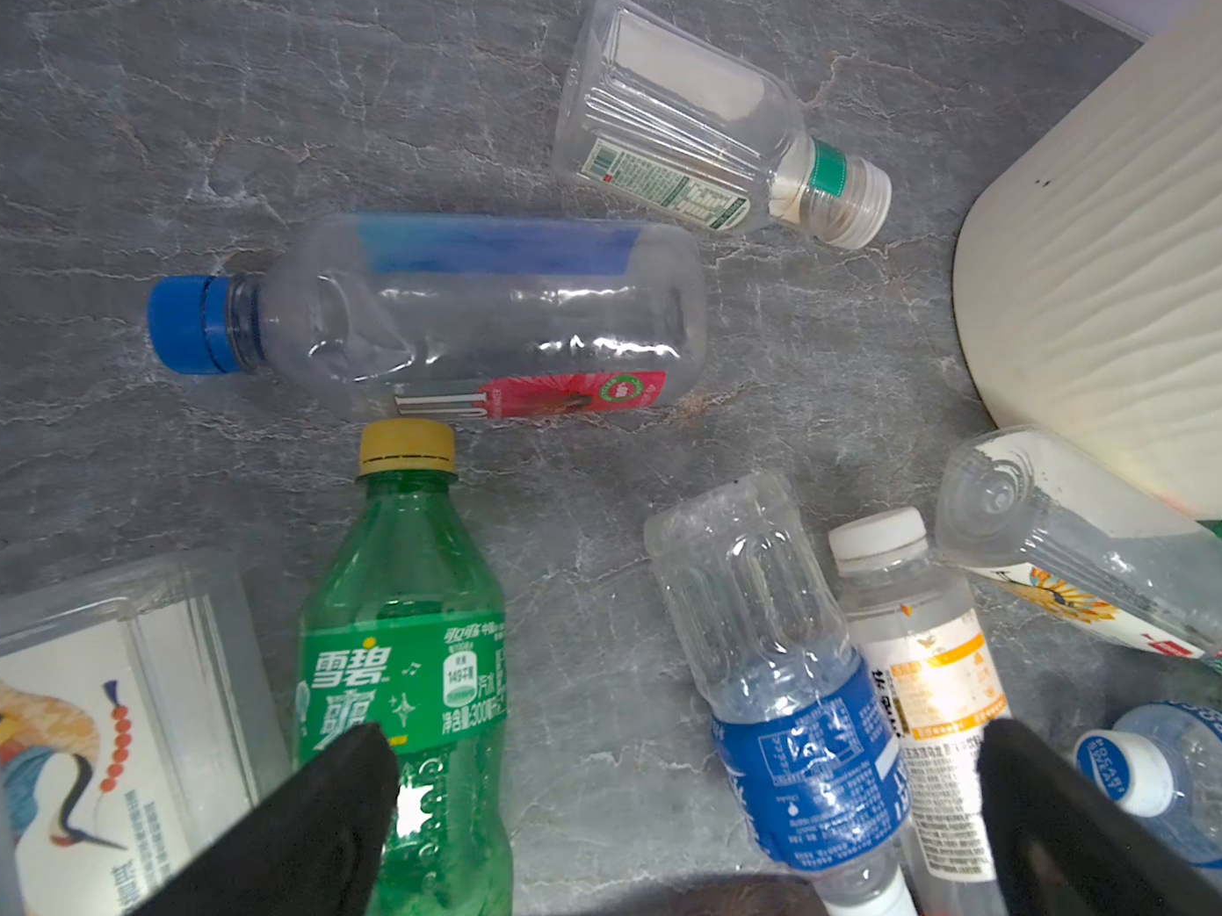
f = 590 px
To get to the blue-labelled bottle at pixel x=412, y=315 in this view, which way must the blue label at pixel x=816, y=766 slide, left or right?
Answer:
Left
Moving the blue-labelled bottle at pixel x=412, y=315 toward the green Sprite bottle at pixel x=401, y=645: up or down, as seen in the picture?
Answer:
Down
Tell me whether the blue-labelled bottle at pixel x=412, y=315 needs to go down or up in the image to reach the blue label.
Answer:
Down
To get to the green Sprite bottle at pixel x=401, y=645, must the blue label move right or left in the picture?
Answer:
Left
